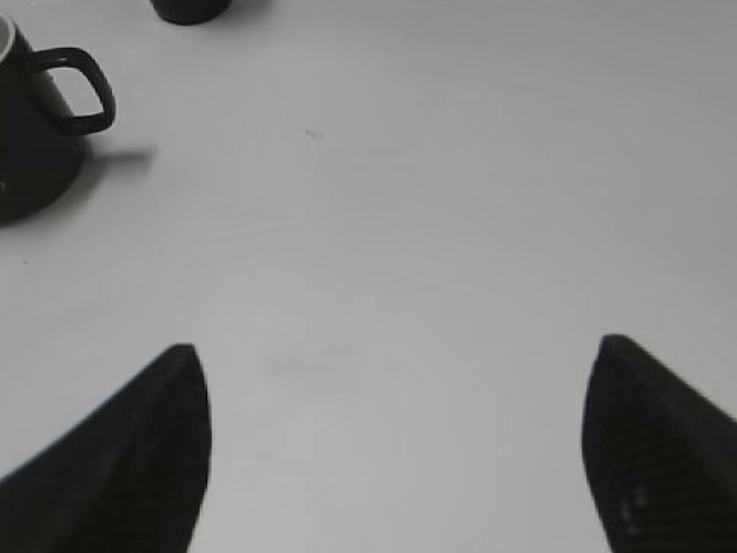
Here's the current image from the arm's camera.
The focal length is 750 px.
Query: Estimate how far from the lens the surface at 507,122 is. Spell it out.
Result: Forty-five centimetres.
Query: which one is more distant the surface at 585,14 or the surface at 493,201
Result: The surface at 585,14.
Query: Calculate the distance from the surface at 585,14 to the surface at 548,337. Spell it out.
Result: Twenty-six centimetres.
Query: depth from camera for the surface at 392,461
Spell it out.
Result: Thirty-three centimetres.
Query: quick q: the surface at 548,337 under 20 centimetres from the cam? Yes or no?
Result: No.
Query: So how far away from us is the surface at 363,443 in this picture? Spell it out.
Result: Thirty-four centimetres.
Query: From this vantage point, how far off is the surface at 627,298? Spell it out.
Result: Thirty-seven centimetres.
